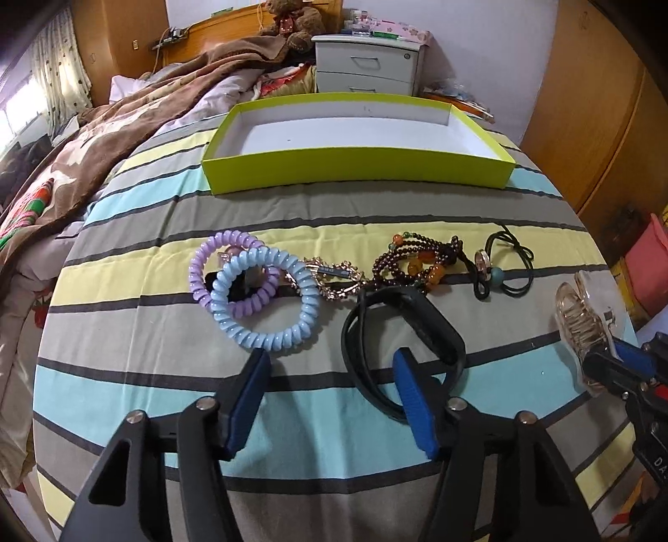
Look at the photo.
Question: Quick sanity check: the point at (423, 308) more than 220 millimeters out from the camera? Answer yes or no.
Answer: no

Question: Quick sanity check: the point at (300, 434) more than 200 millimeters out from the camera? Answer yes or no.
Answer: no

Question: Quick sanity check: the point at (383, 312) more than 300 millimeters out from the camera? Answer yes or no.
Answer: no

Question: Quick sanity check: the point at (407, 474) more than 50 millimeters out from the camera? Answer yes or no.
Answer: yes

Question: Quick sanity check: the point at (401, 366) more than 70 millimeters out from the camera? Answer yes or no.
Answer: yes

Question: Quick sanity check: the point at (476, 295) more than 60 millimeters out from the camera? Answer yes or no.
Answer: yes

